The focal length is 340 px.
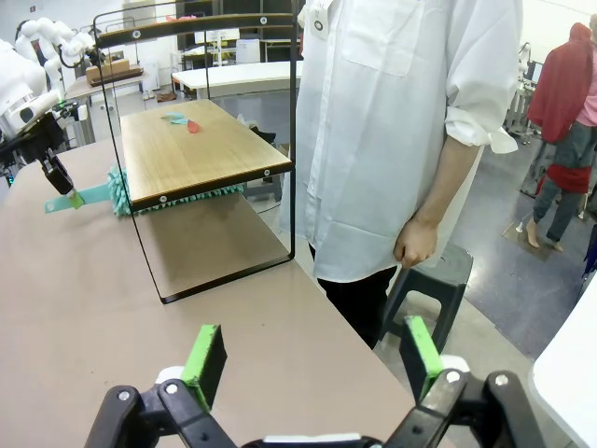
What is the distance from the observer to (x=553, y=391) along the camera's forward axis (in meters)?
0.32

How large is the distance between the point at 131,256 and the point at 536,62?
16.832 feet

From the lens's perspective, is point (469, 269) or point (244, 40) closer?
point (469, 269)

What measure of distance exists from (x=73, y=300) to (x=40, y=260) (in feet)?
0.51

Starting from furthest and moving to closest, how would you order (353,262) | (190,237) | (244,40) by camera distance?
(244,40)
(353,262)
(190,237)

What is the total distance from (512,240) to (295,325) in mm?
2181

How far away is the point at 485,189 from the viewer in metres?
2.60

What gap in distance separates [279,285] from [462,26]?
476 millimetres

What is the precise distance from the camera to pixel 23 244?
52.6 cm

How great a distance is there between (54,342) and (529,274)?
87.73 inches

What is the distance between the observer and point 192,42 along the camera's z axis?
15.607 ft

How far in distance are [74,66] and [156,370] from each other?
93.83 inches

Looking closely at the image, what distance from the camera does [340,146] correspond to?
1.936ft

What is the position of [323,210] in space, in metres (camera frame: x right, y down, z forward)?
(0.050, -0.046, 0.675)

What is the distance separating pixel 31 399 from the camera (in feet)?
0.94

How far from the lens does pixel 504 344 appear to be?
133.3cm

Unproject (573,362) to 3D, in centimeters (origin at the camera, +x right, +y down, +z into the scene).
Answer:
(40.1, 18.9, 34.6)

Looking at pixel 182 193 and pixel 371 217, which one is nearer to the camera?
pixel 182 193

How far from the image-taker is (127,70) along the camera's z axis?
2054mm

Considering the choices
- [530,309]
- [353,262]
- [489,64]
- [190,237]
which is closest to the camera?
[489,64]

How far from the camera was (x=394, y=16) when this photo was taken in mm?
427

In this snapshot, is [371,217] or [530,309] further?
[530,309]

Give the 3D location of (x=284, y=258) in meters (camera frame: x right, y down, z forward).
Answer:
(-0.021, 0.038, 0.523)
